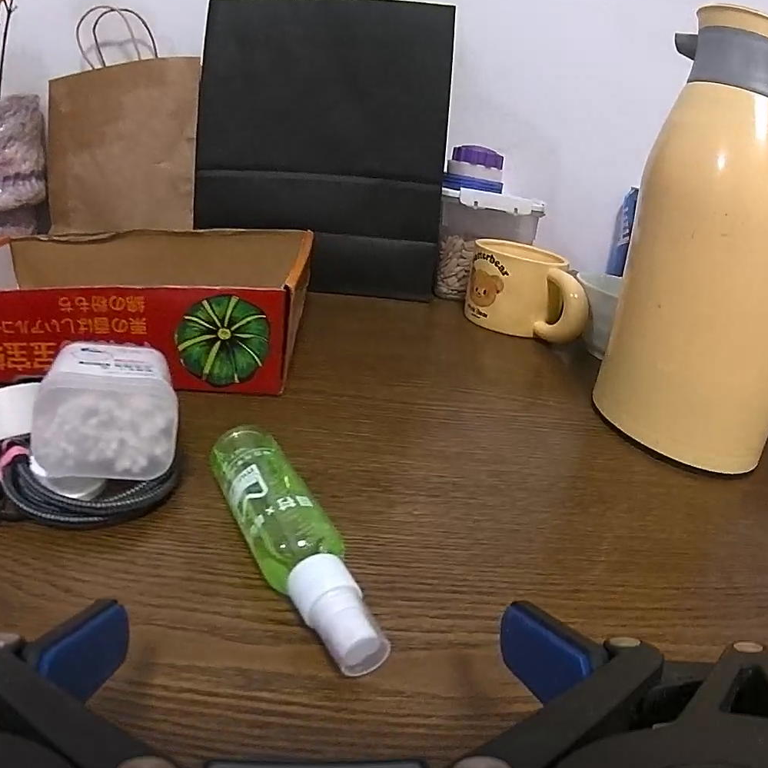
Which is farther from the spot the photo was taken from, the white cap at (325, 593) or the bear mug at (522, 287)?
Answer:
The bear mug
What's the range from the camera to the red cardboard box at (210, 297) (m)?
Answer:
0.323 m
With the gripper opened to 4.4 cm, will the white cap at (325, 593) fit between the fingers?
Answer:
Yes
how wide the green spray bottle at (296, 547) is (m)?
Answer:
0.031 m
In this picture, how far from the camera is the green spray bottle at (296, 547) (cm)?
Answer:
19.9 cm
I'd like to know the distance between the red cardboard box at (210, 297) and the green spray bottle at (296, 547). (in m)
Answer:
0.187 m
